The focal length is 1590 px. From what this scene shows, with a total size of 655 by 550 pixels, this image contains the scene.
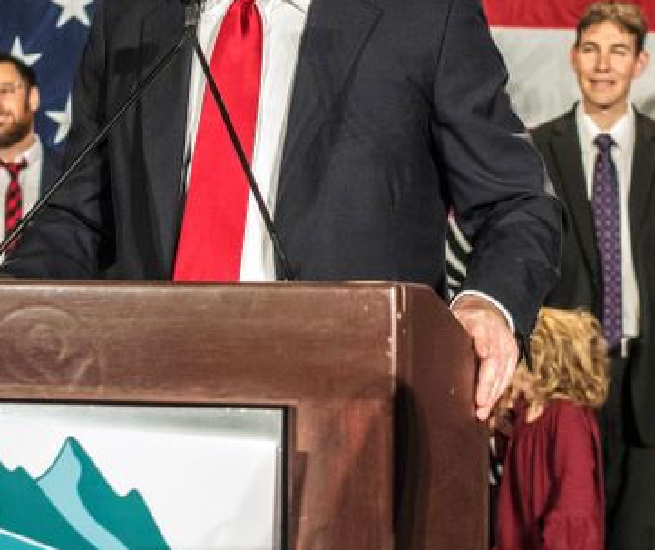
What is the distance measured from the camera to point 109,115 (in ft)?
7.13

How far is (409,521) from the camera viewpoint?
1427 mm

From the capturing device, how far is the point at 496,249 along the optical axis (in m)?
1.93

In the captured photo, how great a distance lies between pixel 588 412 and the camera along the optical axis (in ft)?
12.5

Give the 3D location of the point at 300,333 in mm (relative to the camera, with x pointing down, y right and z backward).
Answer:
(51, -24, -1415)

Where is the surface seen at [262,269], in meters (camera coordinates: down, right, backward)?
(-0.01, -0.08, -1.94)

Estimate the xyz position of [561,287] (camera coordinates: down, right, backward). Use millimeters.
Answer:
(35, 627, -4221)

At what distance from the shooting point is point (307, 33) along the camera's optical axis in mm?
2081

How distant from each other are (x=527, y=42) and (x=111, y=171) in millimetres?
3117

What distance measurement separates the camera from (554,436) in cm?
375

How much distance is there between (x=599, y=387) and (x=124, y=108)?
2269 millimetres

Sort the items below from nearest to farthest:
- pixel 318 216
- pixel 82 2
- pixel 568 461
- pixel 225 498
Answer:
pixel 225 498
pixel 318 216
pixel 568 461
pixel 82 2

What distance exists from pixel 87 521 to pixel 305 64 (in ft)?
2.62

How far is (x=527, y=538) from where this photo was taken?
379cm

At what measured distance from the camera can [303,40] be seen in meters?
2.08

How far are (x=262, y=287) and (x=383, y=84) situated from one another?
2.25 ft

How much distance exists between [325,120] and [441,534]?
0.67 meters

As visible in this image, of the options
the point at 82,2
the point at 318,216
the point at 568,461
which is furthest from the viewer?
the point at 82,2

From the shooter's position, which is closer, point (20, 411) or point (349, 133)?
point (20, 411)

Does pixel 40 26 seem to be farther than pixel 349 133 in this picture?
Yes

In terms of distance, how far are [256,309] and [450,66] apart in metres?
0.75

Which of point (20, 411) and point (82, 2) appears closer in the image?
point (20, 411)

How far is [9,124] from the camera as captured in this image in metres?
5.29
